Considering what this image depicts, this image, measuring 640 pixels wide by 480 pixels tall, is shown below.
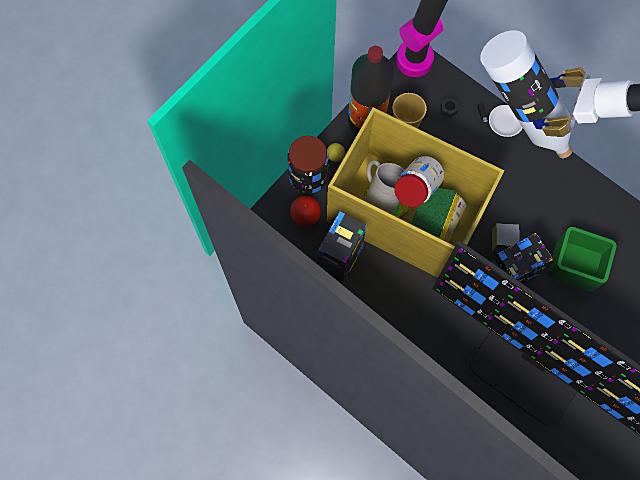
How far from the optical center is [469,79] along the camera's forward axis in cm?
200.3

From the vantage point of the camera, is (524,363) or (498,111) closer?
(524,363)

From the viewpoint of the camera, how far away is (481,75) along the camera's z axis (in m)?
2.987

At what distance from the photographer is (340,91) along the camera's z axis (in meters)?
2.965

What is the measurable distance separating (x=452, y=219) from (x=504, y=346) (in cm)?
29.6

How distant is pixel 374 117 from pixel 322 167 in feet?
0.512

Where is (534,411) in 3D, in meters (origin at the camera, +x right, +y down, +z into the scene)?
(0.452, 0.361, 1.758)

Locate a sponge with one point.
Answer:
(436,212)

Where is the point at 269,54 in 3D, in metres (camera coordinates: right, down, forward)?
(-0.125, -0.461, 2.072)

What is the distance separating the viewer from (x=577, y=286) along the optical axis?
184.3 cm

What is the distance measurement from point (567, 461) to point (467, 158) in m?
0.664

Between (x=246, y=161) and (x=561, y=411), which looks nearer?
(x=561, y=411)

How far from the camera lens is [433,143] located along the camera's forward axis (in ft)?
5.677

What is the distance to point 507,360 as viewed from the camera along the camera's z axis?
179.0 centimetres

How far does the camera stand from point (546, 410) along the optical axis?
1.759 metres

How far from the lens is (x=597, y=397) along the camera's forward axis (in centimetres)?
165.3

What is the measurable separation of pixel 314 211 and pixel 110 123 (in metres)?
1.348

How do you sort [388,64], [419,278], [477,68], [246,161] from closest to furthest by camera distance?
1. [388,64]
2. [419,278]
3. [246,161]
4. [477,68]

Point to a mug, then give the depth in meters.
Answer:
(381, 191), 1.734 meters
